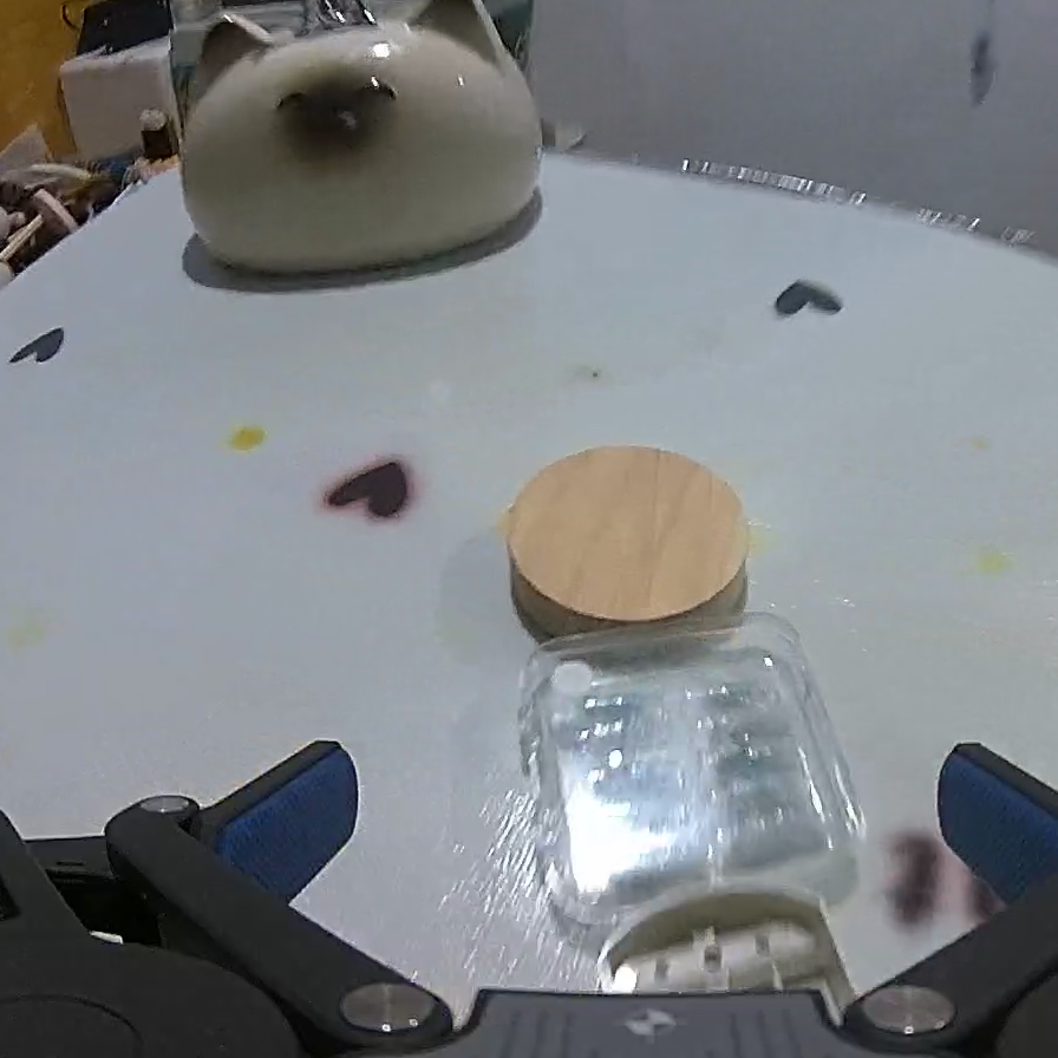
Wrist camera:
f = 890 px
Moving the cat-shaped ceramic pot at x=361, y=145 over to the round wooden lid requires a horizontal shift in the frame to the right.
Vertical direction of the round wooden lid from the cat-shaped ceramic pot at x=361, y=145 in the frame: down
